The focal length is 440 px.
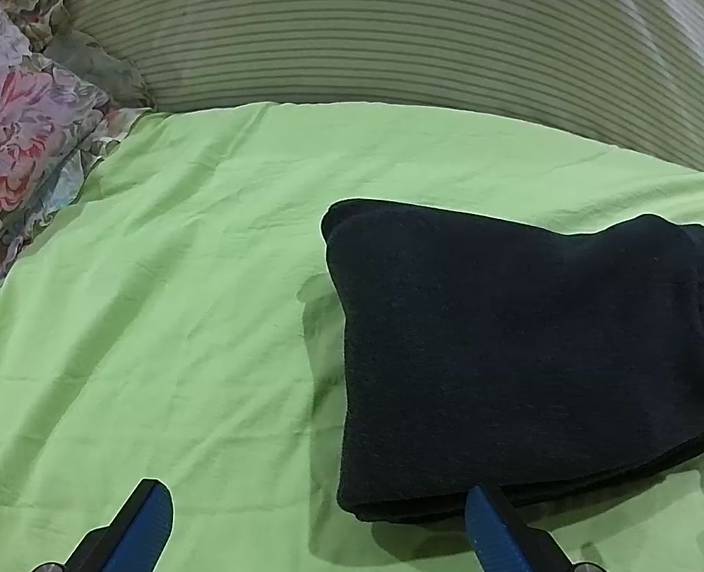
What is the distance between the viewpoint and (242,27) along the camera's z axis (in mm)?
382

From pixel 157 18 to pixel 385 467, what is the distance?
0.480 m

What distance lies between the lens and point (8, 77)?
0.282 metres

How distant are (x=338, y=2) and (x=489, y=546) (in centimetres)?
41.8

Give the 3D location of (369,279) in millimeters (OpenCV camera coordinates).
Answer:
(8, -3, 200)

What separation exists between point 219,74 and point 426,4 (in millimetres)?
226

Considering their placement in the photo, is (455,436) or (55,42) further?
(55,42)

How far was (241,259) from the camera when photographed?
0.291 meters

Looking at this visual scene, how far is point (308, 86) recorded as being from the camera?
41.7cm

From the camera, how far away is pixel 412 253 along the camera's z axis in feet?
0.679

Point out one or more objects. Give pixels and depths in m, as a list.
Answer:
- dark navy pants (531, 358): 0.172 m
- striped padded headboard (433, 12): 0.327 m
- green bedsheet (185, 316): 0.260 m

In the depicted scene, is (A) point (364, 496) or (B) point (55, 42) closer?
(A) point (364, 496)

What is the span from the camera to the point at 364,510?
0.482 ft

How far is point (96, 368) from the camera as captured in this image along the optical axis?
0.229 meters

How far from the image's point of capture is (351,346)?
183 mm

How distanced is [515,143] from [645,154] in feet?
0.575

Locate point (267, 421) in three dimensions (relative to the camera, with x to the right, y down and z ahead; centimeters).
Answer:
(-4.3, 6.9, 21.3)
